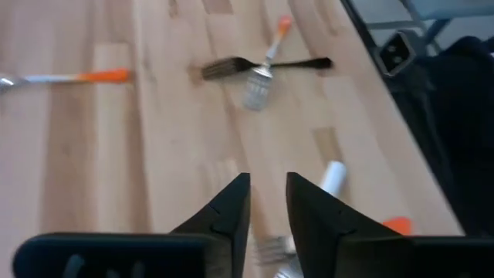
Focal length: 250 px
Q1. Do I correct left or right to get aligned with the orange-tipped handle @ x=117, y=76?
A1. left

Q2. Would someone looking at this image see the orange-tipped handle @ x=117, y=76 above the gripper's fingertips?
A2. yes

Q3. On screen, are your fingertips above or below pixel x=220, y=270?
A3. above

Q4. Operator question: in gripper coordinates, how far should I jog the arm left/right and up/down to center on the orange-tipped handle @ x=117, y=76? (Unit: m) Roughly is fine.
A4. left by 0.16 meters and up by 0.03 meters

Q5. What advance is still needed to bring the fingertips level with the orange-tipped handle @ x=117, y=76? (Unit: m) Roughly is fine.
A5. 0.19 meters

